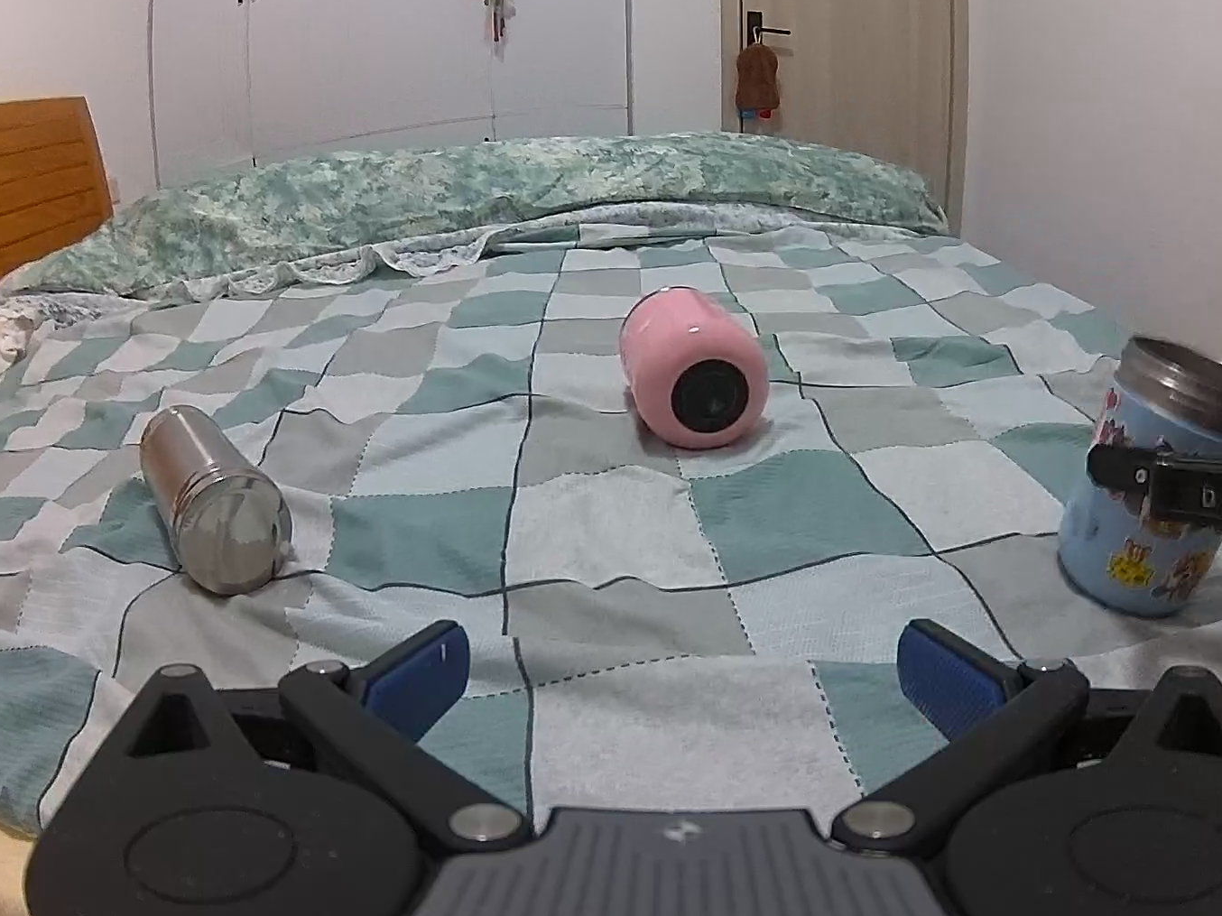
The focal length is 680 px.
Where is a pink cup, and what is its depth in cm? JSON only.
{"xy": [698, 368], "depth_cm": 37.7}
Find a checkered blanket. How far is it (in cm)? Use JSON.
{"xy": [598, 544], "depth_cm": 30.8}
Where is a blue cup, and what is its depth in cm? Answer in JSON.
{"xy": [1124, 538], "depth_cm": 23.5}
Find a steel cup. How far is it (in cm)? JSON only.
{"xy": [215, 499], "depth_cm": 25.7}
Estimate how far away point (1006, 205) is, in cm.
200.3
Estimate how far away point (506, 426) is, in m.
0.419
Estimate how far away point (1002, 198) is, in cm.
202.1
